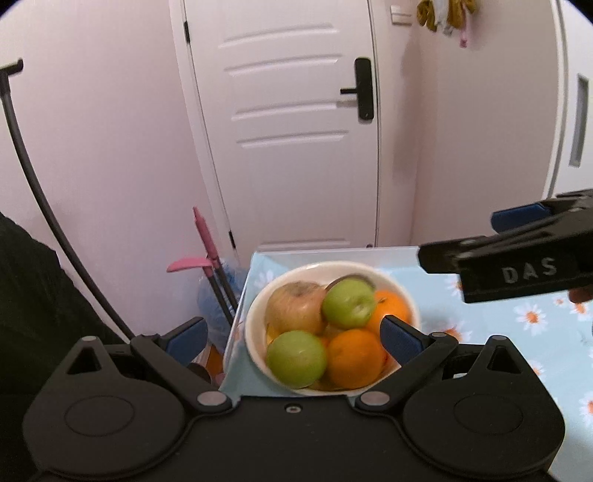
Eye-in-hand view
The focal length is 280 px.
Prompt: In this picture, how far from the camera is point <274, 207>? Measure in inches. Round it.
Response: 53in from the camera.

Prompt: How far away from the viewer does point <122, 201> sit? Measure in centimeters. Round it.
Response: Maybe 71cm.

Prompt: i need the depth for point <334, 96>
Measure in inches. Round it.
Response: 40in from the camera.

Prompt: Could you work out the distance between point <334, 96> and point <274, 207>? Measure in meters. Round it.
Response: ~0.61m

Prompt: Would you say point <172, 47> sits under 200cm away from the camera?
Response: yep

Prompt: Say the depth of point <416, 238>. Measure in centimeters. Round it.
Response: Approximately 130cm.

